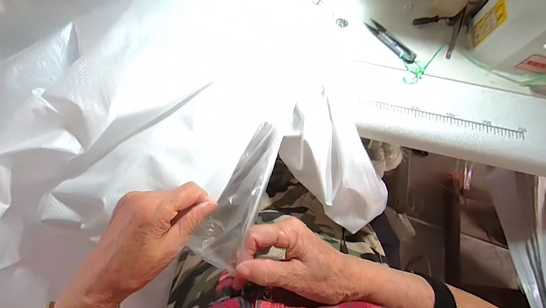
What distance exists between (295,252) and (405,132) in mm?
234

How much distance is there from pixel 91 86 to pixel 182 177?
126 mm

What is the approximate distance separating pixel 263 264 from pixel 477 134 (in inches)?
13.09

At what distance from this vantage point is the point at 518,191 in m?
0.47

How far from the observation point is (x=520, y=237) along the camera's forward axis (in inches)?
17.82

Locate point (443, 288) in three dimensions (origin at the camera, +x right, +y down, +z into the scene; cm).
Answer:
(18.0, 14.2, 24.6)

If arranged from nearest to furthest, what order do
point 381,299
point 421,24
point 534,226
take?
point 381,299, point 421,24, point 534,226

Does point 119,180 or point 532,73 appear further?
point 532,73

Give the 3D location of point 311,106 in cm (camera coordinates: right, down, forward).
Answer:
(5.3, -6.5, 31.5)

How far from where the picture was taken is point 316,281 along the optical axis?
209mm

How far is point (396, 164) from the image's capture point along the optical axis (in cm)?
49.7

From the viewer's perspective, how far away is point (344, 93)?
332 mm

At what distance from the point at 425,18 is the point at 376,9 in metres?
0.08

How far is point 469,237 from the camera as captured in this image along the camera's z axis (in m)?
0.87

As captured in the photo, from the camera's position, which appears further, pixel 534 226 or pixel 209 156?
pixel 534 226

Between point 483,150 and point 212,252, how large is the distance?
377mm

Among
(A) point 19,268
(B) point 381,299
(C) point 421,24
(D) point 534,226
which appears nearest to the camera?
(B) point 381,299

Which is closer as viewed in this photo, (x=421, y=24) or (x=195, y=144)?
(x=195, y=144)

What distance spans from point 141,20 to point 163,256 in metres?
0.24

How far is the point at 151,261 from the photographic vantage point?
0.20 meters

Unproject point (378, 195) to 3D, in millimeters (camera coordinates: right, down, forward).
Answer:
(148, 58, 325)

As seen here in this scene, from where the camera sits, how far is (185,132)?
0.27m

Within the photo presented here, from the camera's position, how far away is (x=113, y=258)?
18.7 centimetres
